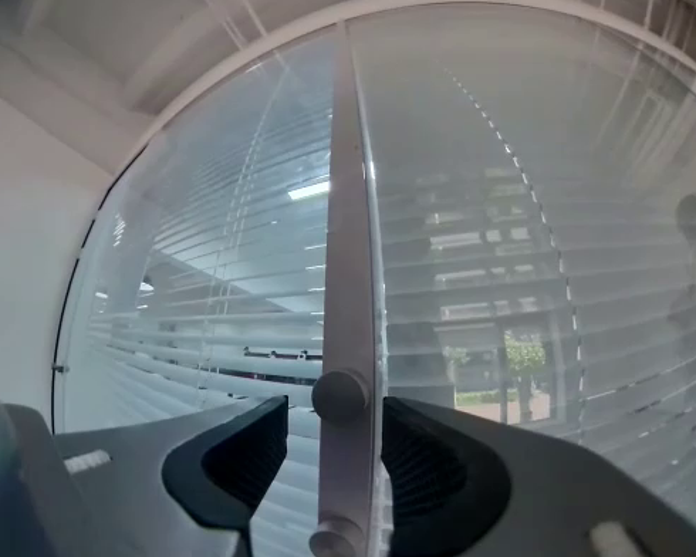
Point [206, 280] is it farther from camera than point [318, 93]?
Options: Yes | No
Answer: No
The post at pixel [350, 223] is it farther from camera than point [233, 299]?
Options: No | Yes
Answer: No
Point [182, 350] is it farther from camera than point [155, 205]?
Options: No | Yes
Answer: No
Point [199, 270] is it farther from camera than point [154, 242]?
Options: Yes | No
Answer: No
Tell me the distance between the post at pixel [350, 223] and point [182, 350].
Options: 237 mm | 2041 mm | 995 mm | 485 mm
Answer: 237 mm
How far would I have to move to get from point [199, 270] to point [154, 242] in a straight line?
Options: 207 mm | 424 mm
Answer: 207 mm
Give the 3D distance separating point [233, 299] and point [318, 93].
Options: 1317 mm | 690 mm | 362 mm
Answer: 362 mm
